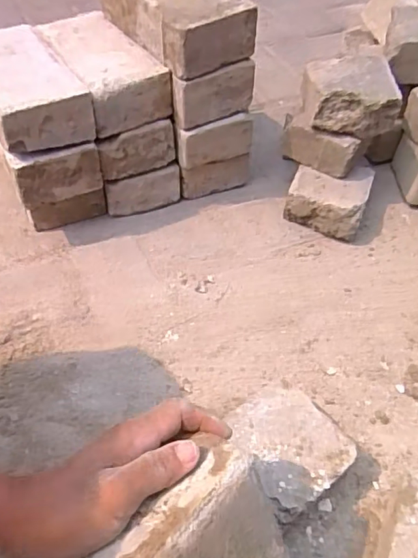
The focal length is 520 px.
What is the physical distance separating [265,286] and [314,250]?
0.10 metres

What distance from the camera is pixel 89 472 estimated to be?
0.929 ft

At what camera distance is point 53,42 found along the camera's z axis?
66.4 centimetres

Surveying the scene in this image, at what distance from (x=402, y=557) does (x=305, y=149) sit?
19.85 inches

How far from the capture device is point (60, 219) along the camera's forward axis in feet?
2.30

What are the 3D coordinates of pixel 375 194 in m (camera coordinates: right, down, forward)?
(0.245, -0.123, 0.785)

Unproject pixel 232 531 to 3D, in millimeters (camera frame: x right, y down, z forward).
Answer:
(14, 151, 303)

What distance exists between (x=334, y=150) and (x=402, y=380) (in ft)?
1.01

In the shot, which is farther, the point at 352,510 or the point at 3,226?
the point at 3,226

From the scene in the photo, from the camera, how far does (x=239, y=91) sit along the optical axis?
0.67 m

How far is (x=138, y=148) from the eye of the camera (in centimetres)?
66.5

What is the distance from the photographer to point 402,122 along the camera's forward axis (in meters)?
0.79

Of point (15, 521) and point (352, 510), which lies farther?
point (352, 510)

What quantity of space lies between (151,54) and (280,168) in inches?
10.99

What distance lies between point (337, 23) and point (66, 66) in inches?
28.28

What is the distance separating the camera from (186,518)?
0.28m

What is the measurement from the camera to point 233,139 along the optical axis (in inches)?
27.97

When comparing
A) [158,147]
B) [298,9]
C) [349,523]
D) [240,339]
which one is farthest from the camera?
[298,9]

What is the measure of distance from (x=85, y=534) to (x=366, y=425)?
1.212ft

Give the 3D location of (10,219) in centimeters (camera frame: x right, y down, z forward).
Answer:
(-27.9, -8.2, 72.2)

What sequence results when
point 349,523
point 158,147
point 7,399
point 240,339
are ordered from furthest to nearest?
1. point 158,147
2. point 240,339
3. point 7,399
4. point 349,523

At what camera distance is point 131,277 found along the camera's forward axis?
0.67 m

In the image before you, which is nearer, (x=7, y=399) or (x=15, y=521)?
(x=15, y=521)
